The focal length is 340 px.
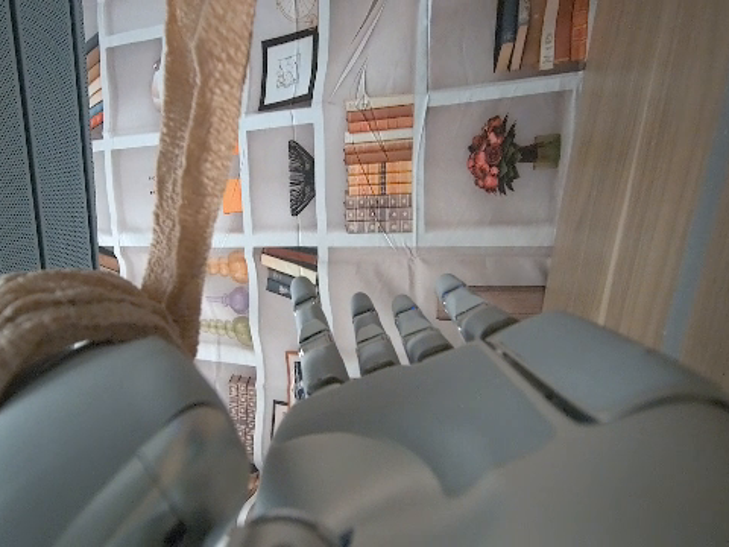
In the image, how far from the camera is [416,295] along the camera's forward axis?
1.815 feet

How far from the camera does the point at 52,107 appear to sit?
1.104 meters

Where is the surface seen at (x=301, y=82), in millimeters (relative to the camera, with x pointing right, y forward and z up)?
(-104, 544, 282)

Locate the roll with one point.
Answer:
[31, 328]

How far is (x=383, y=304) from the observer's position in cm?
56.3

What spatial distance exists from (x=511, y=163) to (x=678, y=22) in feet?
0.718

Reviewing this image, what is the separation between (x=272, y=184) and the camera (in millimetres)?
577

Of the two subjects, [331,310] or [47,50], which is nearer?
[331,310]

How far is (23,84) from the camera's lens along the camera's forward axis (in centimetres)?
102.0

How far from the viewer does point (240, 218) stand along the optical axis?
1.958 ft

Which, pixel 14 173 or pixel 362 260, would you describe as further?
pixel 14 173

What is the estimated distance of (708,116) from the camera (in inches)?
9.81

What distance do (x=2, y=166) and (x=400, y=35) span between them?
1.323 metres

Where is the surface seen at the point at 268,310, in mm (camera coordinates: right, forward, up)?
(-180, 606, -63)

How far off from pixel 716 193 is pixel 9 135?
1.619 m

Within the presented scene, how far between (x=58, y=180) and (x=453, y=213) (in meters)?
1.431

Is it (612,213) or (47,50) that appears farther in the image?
(47,50)

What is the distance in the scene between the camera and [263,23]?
0.545 m
